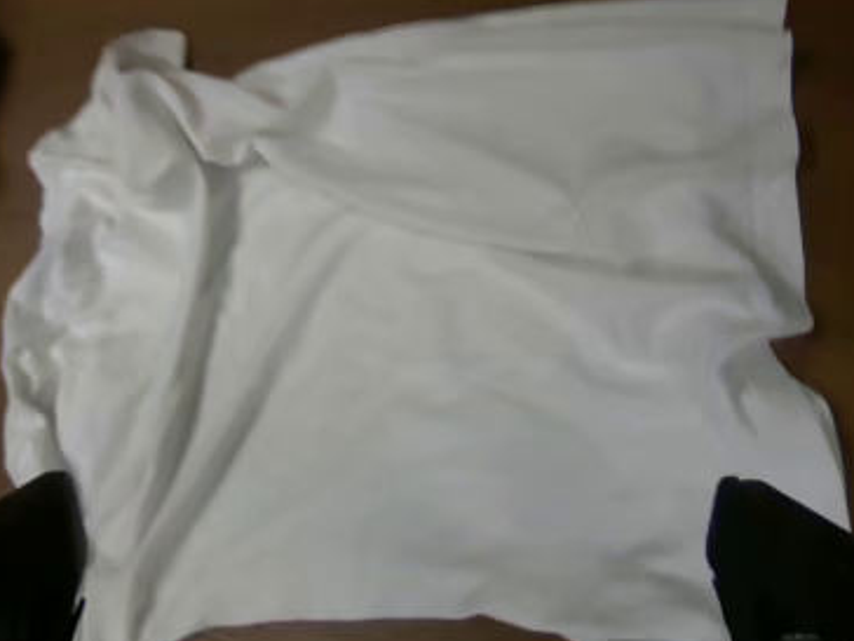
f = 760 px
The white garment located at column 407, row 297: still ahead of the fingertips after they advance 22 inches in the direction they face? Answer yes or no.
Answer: No.
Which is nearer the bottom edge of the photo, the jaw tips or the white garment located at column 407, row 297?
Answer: The jaw tips.
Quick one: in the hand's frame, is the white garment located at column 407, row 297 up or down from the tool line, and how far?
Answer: Down 7.4 inches.
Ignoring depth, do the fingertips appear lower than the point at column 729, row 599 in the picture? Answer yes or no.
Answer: No.
